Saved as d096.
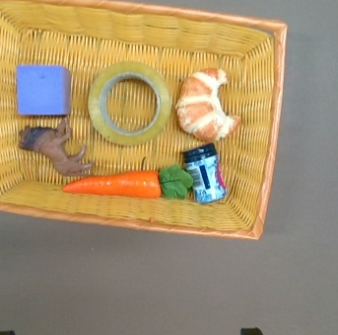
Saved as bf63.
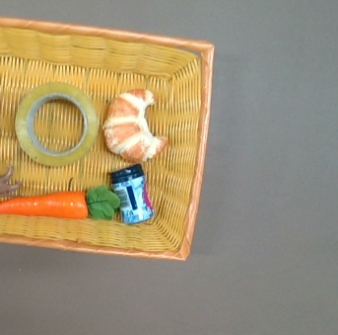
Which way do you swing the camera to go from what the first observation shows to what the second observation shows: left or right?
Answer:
Right.
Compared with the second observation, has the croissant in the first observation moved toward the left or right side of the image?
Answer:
Right.
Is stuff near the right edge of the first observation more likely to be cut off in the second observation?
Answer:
No.
